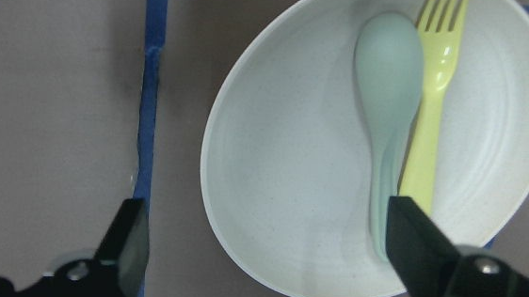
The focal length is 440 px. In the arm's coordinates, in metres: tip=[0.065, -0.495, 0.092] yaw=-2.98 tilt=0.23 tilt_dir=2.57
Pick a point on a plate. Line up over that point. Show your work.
Plate: at (285, 155)
Where the gripper would land: (235, 129)
Error right in the picture ≈ 0.031 m
Error up in the picture ≈ -0.024 m
Picture right, in the arm's axes = (cos(yaw), sin(yaw)) = (cos(-2.98), sin(-2.98)) = (-0.987, -0.161)
Picture up, in the arm's axes = (-sin(yaw), cos(yaw)) = (0.161, -0.987)
Move = error right · picture right + error up · picture up = 0.031 · (-0.987, -0.161) + (-0.024) · (0.161, -0.987) = (-0.034, 0.019) m
New position = tip + move = (0.065, -0.495) + (-0.034, 0.019) = (0.031, -0.476) m
Length of the move = √((-0.034)² + 0.019²) = 0.039 m
Lined up to begin with (within 0.02 m)? 0.039 ≥ 0.02, so no
